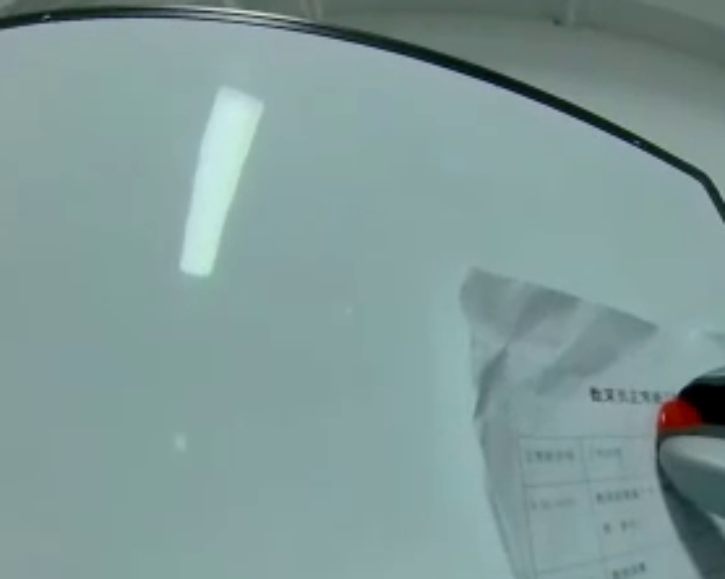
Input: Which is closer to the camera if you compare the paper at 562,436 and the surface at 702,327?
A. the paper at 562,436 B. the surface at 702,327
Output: A. the paper at 562,436
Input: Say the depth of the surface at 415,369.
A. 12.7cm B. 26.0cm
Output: A. 12.7cm
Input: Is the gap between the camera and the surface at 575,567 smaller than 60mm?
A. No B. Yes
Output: A. No
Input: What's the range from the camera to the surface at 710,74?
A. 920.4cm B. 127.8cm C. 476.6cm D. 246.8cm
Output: B. 127.8cm
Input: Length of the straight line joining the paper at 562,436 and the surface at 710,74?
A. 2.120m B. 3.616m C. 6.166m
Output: A. 2.120m
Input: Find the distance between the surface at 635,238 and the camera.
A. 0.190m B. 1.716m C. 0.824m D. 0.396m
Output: A. 0.190m
